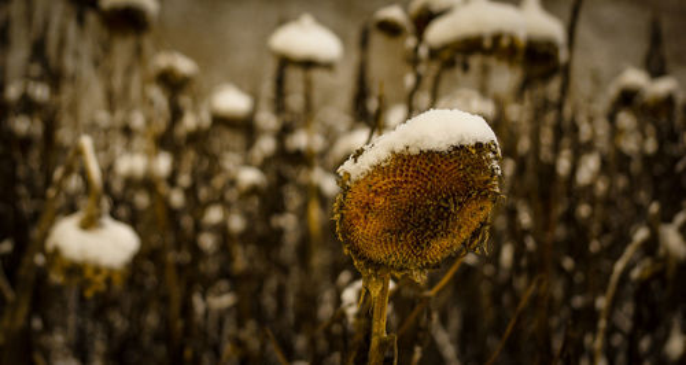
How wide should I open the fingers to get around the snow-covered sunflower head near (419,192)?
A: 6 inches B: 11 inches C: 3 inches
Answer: A
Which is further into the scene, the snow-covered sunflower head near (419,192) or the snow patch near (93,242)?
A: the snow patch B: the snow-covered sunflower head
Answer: A
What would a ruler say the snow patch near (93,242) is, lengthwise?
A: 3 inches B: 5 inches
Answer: B
